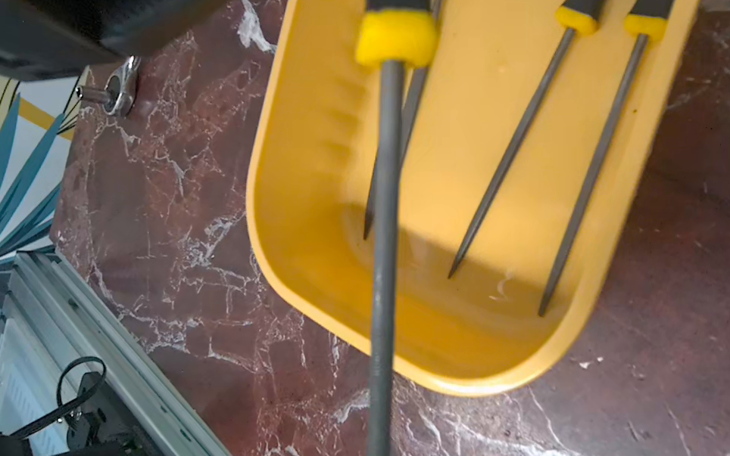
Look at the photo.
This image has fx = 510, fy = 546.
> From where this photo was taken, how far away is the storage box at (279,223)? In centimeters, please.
25.3 cm.
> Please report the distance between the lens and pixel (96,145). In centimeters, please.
48.6 cm.
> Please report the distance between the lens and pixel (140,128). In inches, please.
17.3 in.
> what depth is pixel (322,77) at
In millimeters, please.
258 mm.
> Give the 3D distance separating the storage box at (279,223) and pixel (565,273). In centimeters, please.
13.4 cm.
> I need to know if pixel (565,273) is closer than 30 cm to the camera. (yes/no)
Yes.
